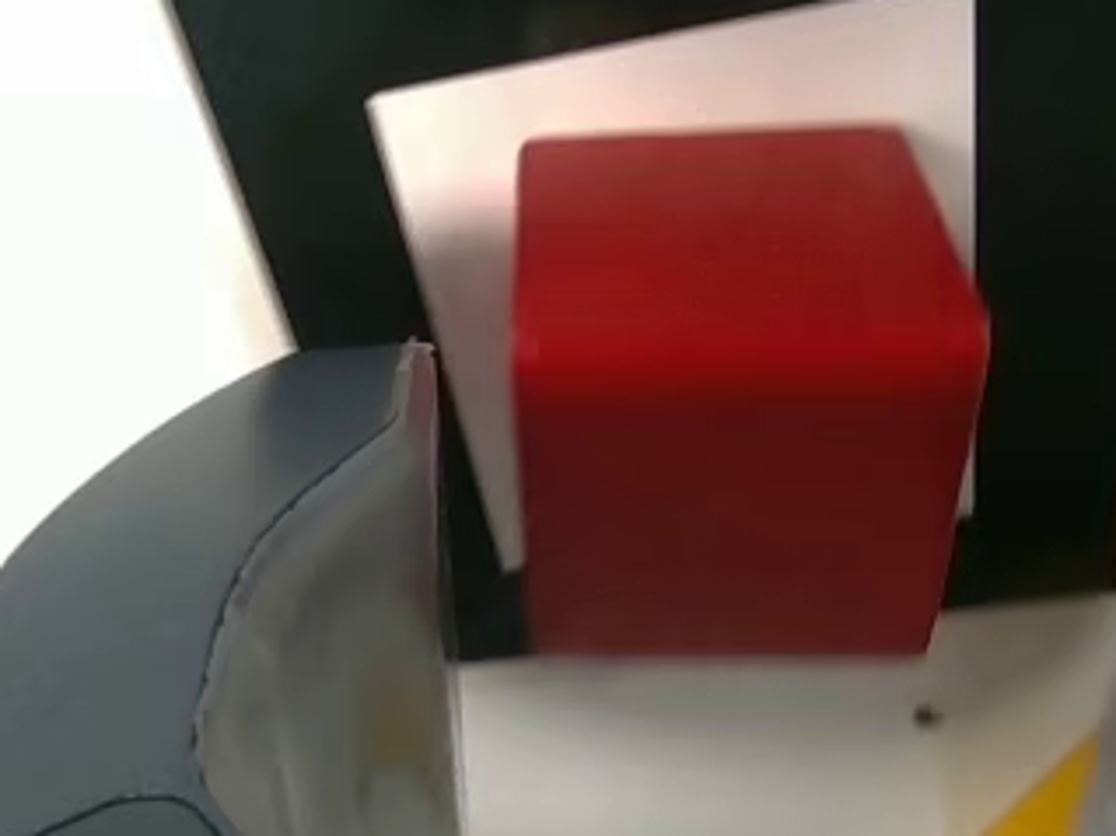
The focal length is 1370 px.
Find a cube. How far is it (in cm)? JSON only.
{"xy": [746, 390], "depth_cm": 11.7}
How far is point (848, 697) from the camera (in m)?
0.20
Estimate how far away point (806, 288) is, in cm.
12.1
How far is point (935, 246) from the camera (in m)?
0.12
